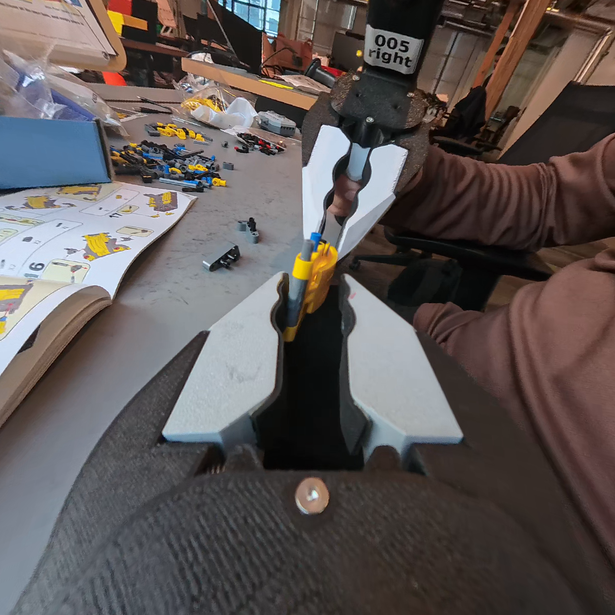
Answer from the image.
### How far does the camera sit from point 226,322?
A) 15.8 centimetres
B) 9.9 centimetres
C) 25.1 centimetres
B) 9.9 centimetres

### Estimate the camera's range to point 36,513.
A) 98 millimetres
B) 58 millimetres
A) 98 millimetres

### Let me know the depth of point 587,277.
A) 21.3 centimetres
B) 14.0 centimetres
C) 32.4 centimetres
A) 21.3 centimetres

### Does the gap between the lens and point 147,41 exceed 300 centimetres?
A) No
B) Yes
A) No

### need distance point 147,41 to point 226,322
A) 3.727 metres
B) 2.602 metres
B) 2.602 metres

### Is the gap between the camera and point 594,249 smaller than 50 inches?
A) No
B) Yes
A) No

